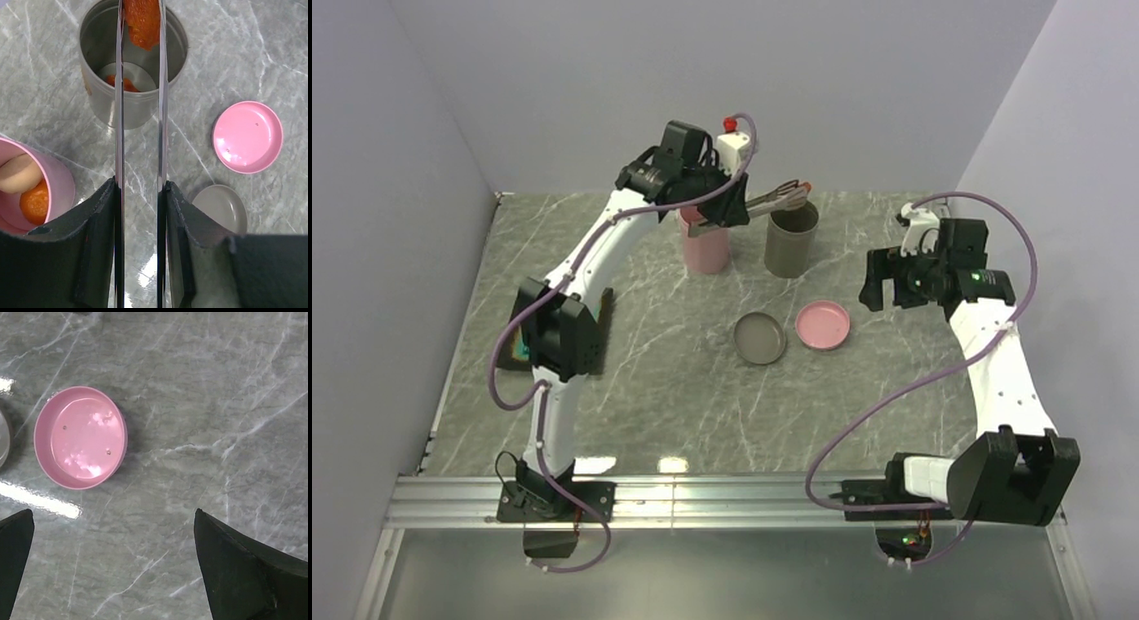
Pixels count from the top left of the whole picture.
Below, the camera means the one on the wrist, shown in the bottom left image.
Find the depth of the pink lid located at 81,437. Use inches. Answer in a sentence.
The photo places the pink lid located at 81,437 at a depth of 13.0 inches.
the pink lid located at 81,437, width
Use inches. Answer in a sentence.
The pink lid located at 81,437 measures 4.3 inches across.
